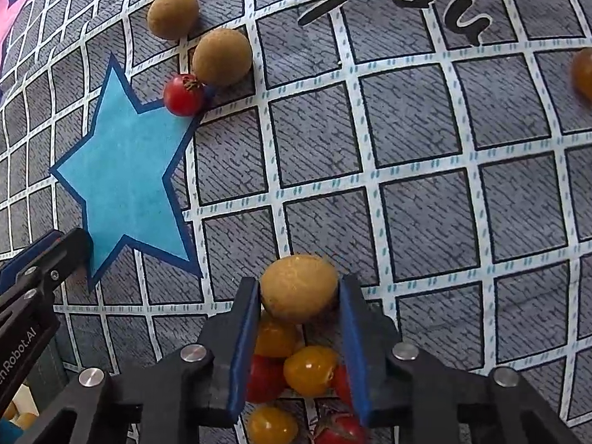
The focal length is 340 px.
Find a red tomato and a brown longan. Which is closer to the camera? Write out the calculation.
Red tomato: at (182, 95), depth ≈ 13.8 cm
Brown longan: at (299, 287), depth ≈ 11.2 cm
Compare the depths: 11.2 < 13.8
Closer: brown longan
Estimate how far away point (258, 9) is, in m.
0.14
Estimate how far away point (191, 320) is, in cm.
15.0
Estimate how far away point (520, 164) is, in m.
0.11
